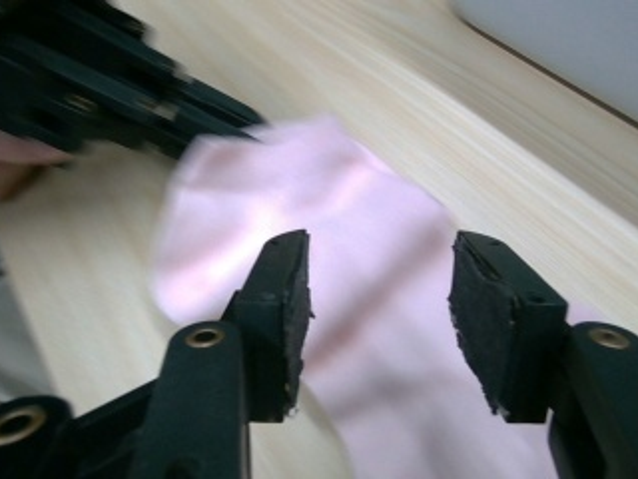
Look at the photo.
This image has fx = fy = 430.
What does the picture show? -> It shows a pink cloth on a light wooden surface with black grippers around it.
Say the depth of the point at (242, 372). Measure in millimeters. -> 62 millimeters
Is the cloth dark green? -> No, it's pale pink.
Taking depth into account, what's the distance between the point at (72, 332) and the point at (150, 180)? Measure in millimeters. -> 73 millimeters
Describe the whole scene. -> A soft pink cloth lies on a pale wood-grain surface, with the open black jaws of a gripper in the foreground. Another black gripper at the upper left reaches to the edge of the cloth. A smooth light grey object is partly visible in the upper right corner.
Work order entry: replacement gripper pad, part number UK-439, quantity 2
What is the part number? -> UK-439
